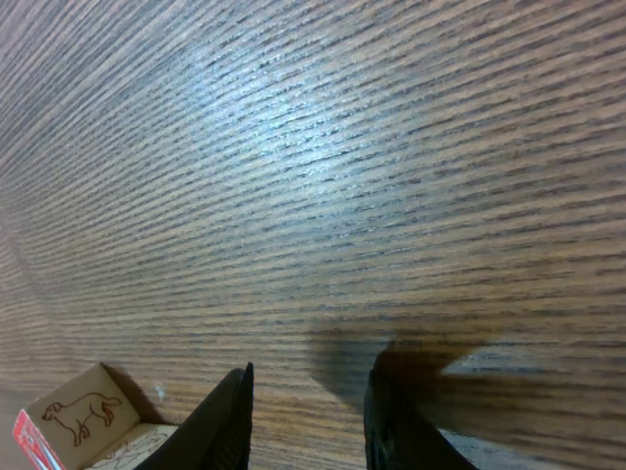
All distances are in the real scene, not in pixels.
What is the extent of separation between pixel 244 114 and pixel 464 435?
8.2 cm

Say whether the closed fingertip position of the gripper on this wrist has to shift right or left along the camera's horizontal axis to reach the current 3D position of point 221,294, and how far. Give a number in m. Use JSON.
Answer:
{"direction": "left", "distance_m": 0.024}

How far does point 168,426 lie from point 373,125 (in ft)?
0.437

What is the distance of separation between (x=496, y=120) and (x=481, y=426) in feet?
0.195

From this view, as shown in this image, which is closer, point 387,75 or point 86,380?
point 387,75

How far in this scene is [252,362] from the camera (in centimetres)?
11.6

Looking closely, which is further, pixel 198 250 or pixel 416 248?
pixel 198 250

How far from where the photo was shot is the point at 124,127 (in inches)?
4.45

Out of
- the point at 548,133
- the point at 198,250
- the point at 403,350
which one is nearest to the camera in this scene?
the point at 548,133

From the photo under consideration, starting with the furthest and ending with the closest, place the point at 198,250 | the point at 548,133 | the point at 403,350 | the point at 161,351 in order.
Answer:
the point at 161,351 > the point at 198,250 > the point at 403,350 > the point at 548,133

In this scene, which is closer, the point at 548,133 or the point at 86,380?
the point at 548,133

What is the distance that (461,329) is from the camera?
80mm

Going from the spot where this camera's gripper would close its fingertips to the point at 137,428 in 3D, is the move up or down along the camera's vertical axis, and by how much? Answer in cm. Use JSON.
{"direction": "down", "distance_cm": 3.8}

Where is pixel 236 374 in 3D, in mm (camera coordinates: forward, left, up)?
(88, 16, -29)

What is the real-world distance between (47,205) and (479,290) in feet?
0.478

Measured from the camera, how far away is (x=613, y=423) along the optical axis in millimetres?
71

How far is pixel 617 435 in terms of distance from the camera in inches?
2.81

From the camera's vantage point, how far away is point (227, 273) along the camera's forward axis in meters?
0.110

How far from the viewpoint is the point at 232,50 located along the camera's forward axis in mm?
87

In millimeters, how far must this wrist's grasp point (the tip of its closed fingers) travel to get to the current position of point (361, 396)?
13

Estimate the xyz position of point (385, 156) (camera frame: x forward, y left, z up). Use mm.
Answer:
(77, -13, 14)

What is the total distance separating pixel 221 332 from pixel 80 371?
0.334 feet

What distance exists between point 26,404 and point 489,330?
0.860 feet

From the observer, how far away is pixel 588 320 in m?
0.068

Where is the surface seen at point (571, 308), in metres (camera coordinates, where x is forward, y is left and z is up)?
(0.069, -0.042, -0.012)

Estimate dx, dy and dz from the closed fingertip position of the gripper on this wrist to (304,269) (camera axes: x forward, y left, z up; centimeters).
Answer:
(0.1, 0.1, 2.7)

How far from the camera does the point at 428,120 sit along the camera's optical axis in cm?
7.1
